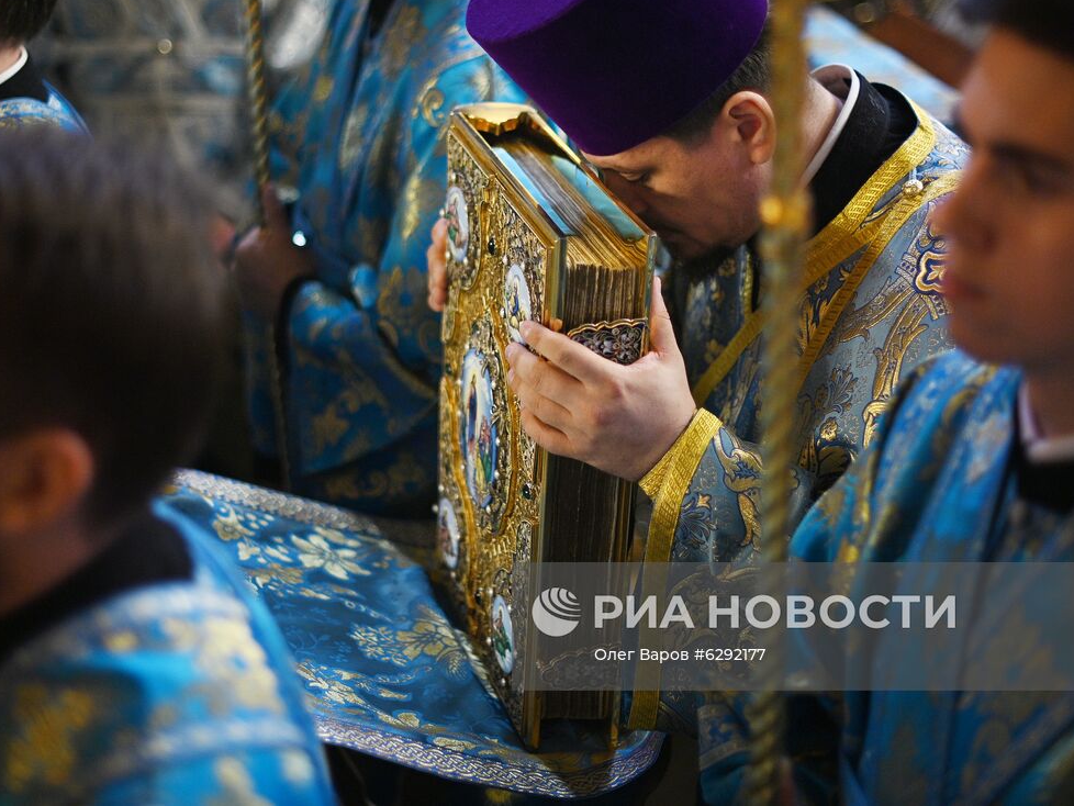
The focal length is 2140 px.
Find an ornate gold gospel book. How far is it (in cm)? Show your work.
Location: (480, 432)
Edges: (526, 740), (530, 109)
Span in pixels = sqrt((530 - 526)^2 + (740 - 109)^2) = 631 px
Actual span ≈ 40.2 cm
Distance from the camera = focal length * actual span / span in pixels = 2140 * 40.2 / 631 = 136.3 cm
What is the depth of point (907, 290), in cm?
139.9
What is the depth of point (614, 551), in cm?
130.9
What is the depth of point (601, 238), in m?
1.258
